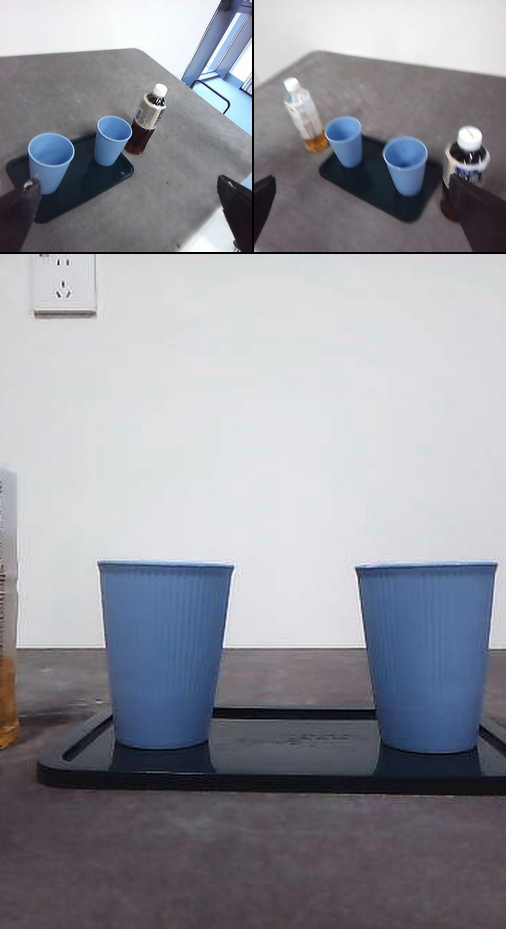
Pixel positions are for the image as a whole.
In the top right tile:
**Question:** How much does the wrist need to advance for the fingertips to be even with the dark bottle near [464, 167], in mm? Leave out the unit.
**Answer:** 192

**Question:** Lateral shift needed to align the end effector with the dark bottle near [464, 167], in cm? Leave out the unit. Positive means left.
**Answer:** -14.6

